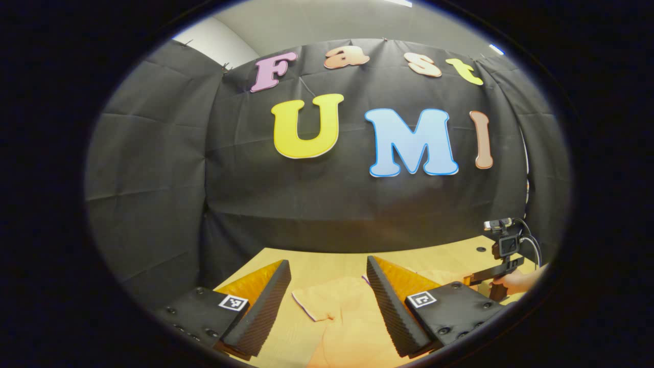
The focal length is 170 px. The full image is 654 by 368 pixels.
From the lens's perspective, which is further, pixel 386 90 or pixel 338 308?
pixel 386 90

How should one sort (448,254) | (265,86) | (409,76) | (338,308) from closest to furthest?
(338,308), (448,254), (409,76), (265,86)

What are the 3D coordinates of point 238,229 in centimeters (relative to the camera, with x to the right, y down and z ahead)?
(-48.1, 25.3, 77.1)

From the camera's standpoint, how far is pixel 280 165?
0.727 meters

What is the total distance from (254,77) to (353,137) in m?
0.881

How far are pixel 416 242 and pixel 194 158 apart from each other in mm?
1350

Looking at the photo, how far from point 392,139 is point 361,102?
0.838 ft

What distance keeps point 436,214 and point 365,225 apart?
337 millimetres

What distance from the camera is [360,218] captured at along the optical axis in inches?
26.17

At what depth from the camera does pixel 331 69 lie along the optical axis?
0.708 m

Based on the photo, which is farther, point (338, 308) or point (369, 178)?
point (369, 178)

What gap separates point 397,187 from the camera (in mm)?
629

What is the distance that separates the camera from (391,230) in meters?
0.645

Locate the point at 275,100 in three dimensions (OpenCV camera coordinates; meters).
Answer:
(-0.288, -0.564, 0.763)

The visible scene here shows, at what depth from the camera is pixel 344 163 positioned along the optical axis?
67.8cm

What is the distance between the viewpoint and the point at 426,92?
58.6 centimetres

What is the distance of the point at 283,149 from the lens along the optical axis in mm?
737

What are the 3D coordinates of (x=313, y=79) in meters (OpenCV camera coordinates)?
(-0.076, -0.695, 0.728)

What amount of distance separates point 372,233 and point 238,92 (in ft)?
4.122

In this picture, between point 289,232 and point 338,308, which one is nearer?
point 338,308

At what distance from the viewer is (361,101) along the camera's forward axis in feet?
2.186

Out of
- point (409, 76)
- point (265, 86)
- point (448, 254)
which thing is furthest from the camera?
point (265, 86)

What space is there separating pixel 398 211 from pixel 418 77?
2.729 feet
